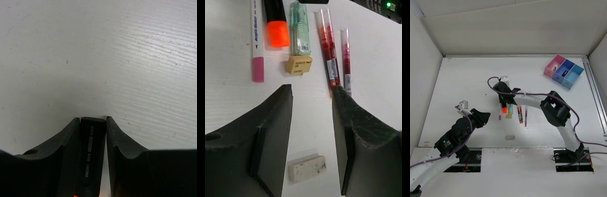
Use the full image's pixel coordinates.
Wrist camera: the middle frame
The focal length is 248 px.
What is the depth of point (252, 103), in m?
0.289
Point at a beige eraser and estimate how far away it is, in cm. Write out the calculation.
Pixel: (307, 168)
Edges: (303, 157), (309, 178)
Span in pixels = sqrt((309 - 303)^2 + (178 - 157)^2) = 22 px
Real span: about 2.7 cm
Depth = focal length * real span / span in pixels = 248 * 2.7 / 22 = 30.4 cm
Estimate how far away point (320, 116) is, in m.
0.358
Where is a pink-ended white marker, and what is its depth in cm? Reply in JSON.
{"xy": [256, 43], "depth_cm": 30.1}
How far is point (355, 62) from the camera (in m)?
0.438
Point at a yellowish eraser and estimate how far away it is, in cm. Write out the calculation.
Pixel: (298, 64)
Edges: (285, 64), (311, 64)
Span in pixels = 311 - 285 = 26 px
Real span: about 3.5 cm
Depth = focal length * real span / span in pixels = 248 * 3.5 / 26 = 33.4 cm
